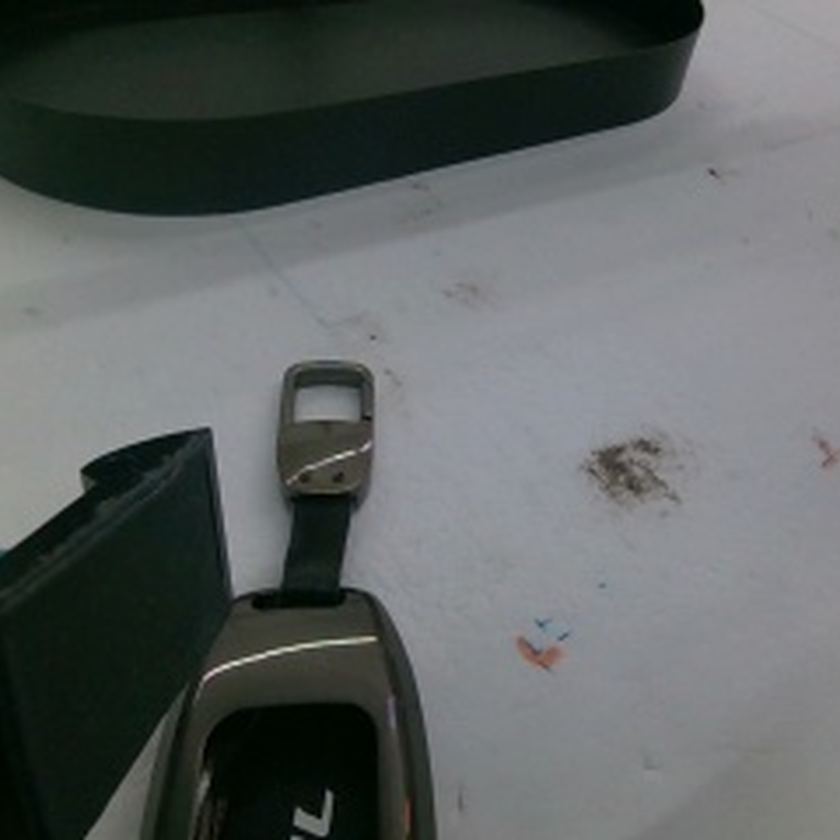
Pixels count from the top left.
Operator: The stain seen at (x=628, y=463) is the goal; which way does the key fob move relative to the camera: farther or closer?
Options: farther | closer
Robot: farther
Operator: The key fob is the target. Which way does the stain have to move in the image to reach it, right or left?
Options: right | left
Robot: left
Operator: In the image, does the stain appear up or down from the key fob?
Options: down | up
Robot: up
Operator: To bring the metal clasp to the stain, is the motion to the right or to the left in the image?
Options: right | left
Robot: right
Operator: The metal clasp won't move. To reach it, does the key fob go up or down in the image?
Options: down | up
Robot: up
Operator: Is the metal clasp too wide to go between the gripper's fingers at their full opening of 50mm?
Options: Yes | No
Robot: No
